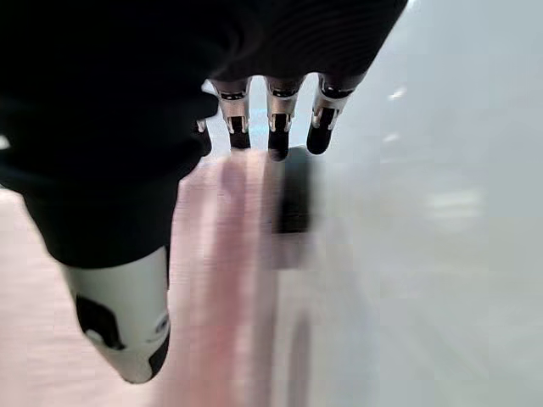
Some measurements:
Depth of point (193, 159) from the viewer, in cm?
6.6 centimeters.
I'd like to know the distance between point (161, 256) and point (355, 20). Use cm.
9.1 centimeters.
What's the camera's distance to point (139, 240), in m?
0.061 meters.
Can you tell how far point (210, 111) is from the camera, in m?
0.074 meters.
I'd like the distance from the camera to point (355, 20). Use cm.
8.3 centimeters.
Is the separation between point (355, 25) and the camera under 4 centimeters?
No.
